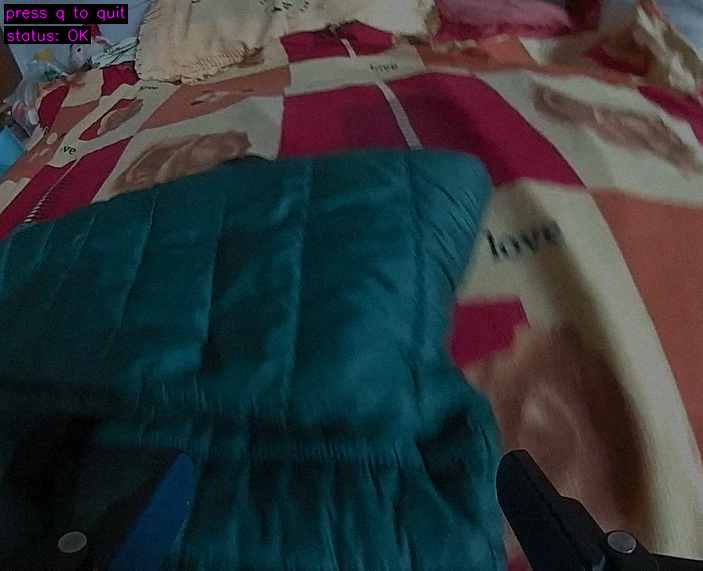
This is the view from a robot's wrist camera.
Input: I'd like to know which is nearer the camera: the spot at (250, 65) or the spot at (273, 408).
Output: the spot at (273, 408)
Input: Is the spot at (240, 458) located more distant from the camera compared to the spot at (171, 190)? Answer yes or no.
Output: no
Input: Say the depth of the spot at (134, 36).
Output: 92 centimeters
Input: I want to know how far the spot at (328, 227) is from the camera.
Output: 21 centimeters
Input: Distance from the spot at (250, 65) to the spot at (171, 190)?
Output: 78 centimeters
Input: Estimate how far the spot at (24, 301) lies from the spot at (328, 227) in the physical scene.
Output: 20 centimeters
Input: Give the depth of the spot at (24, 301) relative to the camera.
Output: 20 centimeters
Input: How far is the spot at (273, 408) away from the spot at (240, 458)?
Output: 4 centimeters
